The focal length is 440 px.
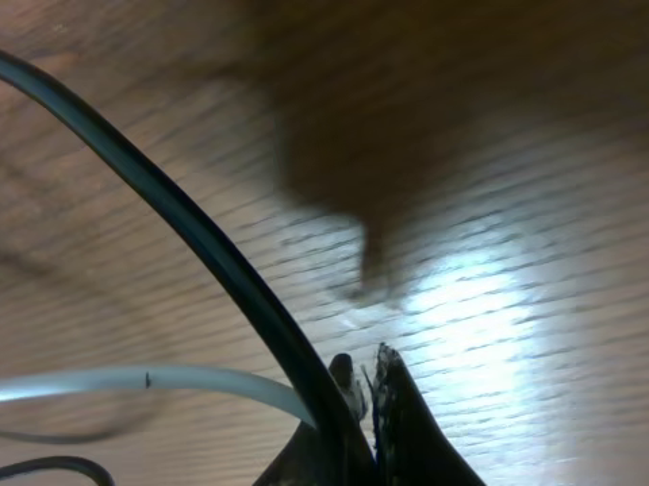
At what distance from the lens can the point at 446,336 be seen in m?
0.11

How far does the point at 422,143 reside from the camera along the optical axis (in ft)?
0.28

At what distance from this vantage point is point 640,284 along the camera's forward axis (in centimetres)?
9.2

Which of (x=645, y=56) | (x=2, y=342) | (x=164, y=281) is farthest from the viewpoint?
(x=2, y=342)

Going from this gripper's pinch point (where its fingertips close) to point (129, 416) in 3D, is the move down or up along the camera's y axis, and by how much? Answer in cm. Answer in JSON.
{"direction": "down", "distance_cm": 2.5}

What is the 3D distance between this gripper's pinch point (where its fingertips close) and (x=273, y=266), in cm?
3.7

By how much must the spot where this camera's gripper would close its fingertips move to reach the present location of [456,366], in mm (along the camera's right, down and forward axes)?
(28, -2, 19)

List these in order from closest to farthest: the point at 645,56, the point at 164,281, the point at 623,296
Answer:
1. the point at 645,56
2. the point at 623,296
3. the point at 164,281

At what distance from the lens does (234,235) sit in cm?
10.7

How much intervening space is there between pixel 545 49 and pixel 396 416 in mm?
67

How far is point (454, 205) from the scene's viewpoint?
92 mm

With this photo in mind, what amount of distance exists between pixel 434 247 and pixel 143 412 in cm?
11.4

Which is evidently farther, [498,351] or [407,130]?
[498,351]

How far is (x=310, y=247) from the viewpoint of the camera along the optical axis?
0.10 meters

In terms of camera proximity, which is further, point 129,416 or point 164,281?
point 129,416

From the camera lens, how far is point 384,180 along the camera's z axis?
9.2 cm

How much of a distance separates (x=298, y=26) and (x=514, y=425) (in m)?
0.12

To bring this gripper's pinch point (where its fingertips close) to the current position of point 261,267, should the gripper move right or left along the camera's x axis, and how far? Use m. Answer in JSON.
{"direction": "left", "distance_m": 0.022}

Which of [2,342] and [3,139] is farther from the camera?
[2,342]

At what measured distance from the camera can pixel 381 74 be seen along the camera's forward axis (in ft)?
0.27

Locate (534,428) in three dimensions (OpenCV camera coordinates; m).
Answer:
(0.059, 0.052, 0.119)

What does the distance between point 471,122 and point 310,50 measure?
34 millimetres

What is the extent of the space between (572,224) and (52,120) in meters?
0.12

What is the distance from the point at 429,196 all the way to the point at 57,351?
0.413 feet

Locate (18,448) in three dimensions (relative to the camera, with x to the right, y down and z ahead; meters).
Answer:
(-0.118, 0.080, 0.178)

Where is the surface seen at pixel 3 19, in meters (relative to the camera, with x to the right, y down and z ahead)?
(-0.065, -0.045, 0.093)

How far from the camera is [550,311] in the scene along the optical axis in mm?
100
